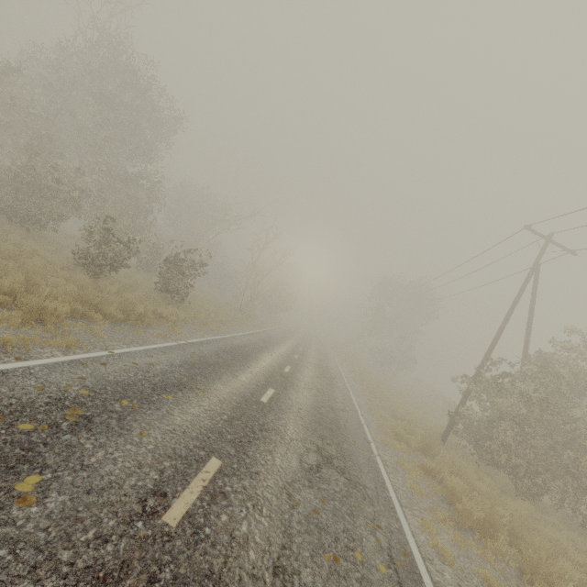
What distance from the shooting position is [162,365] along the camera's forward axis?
7445 millimetres

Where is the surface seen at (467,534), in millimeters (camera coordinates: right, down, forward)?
(4062, 5627, 6859)

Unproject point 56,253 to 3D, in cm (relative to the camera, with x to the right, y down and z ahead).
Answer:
(-1164, -196, 1441)

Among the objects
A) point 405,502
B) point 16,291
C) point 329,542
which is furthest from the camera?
point 16,291

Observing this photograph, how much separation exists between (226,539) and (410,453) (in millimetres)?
9318

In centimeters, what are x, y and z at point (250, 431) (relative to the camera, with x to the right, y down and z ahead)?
(-88, 286, 608)

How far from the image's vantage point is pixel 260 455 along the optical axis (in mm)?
5383

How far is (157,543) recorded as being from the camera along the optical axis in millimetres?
2904

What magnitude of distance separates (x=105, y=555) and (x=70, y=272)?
42.8 ft

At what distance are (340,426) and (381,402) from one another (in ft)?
34.8

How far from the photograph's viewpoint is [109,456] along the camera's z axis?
371 cm

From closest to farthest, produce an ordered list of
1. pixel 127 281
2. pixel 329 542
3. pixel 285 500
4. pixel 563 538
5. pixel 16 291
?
pixel 329 542 < pixel 285 500 < pixel 16 291 < pixel 563 538 < pixel 127 281

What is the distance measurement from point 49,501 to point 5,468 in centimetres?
62

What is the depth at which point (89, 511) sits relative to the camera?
2.91 m

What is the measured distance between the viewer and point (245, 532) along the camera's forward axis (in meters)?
3.55

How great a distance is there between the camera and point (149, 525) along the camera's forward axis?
3.05 metres

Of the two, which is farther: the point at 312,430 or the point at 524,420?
the point at 524,420

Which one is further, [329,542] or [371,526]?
[371,526]

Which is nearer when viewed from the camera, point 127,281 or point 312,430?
point 312,430

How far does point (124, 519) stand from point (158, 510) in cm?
37

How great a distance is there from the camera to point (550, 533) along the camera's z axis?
861cm
